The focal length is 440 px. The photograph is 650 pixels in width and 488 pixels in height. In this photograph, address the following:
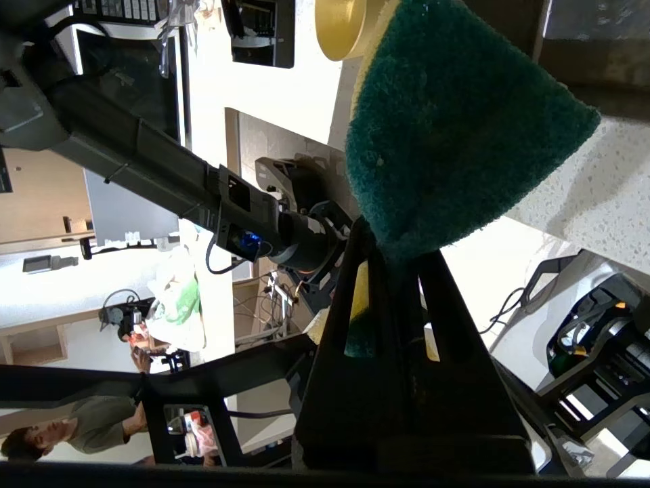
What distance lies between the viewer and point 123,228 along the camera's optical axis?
1.786 metres

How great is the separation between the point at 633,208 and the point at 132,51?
50.55 inches

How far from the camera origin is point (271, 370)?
342 mm

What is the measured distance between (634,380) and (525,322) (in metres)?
0.279

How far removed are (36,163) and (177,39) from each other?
2234 mm

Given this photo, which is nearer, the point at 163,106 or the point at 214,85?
the point at 214,85

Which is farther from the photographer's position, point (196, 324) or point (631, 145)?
point (196, 324)

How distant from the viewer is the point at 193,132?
1398mm

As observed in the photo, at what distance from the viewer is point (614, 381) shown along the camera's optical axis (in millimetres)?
881

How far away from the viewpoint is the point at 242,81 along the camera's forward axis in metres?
0.950

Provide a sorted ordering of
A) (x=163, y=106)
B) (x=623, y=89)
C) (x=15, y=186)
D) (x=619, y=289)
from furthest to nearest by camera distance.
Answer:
(x=15, y=186)
(x=163, y=106)
(x=619, y=289)
(x=623, y=89)

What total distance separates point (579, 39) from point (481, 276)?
864 millimetres

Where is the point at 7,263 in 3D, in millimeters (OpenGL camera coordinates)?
(-2099, -132, -2981)

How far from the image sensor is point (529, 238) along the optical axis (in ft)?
3.814

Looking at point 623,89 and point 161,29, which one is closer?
point 623,89

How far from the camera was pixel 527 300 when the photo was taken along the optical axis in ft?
3.636

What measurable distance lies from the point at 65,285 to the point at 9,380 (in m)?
3.346

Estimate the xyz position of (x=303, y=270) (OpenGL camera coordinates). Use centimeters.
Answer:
(-3.3, -4.2, -69.6)

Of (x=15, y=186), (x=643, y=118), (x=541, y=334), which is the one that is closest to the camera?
(x=643, y=118)

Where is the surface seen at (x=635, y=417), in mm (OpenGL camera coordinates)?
(733, -410, -985)

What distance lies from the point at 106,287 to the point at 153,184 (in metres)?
3.145

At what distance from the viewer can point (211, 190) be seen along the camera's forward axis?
53.1cm

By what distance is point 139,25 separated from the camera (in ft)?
3.843
